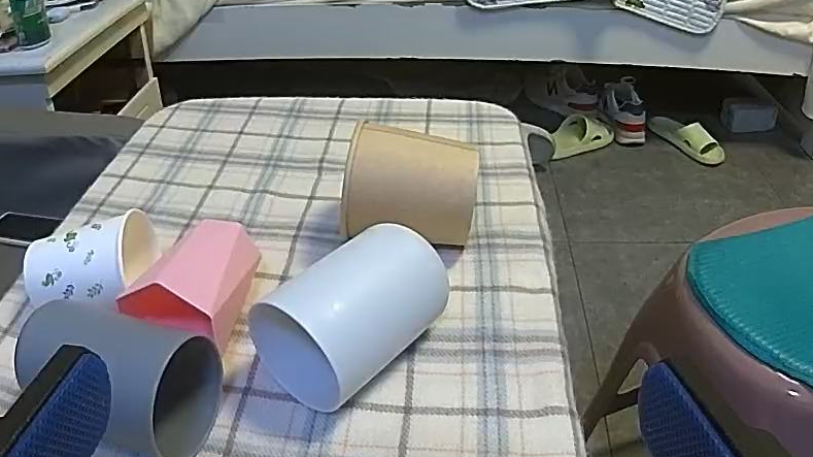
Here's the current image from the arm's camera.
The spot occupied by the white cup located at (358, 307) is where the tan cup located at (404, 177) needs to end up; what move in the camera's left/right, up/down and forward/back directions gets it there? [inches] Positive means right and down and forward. -1.1, 2.5, -4.0
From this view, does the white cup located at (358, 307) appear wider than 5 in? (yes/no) No
